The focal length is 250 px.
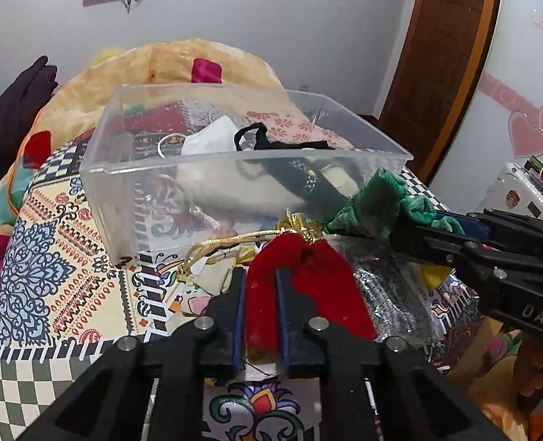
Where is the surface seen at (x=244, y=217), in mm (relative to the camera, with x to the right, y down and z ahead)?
(-19, -2, 176)

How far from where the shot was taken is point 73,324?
10.7 cm

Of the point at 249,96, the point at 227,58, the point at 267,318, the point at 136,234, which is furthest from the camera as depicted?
the point at 227,58

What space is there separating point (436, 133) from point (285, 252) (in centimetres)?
202.8

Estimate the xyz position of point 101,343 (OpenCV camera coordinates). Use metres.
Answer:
(-0.096, 0.071, 0.107)

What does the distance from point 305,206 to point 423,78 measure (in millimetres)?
2103

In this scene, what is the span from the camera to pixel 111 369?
0.168ft

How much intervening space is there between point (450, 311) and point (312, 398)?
0.481 ft

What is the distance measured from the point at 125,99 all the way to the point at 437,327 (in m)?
0.337

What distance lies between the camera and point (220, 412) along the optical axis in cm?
9.9

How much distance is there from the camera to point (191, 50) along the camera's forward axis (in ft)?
1.796

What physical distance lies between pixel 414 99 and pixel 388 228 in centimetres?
213.8

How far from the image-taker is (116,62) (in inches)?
18.57

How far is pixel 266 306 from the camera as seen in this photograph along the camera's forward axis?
0.360 feet

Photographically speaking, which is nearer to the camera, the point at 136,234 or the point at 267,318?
the point at 267,318

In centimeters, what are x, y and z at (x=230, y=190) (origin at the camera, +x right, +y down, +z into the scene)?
(-2.5, -1.8, 15.0)

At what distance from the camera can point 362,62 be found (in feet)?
5.425

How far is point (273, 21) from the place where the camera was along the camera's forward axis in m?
1.182

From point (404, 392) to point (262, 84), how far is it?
2.468 feet

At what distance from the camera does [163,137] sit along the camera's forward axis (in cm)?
26.0

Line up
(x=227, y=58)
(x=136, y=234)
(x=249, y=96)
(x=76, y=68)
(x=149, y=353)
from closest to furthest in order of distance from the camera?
1. (x=149, y=353)
2. (x=136, y=234)
3. (x=249, y=96)
4. (x=227, y=58)
5. (x=76, y=68)

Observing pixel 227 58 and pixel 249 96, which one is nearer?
pixel 249 96

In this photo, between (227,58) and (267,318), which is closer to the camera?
(267,318)
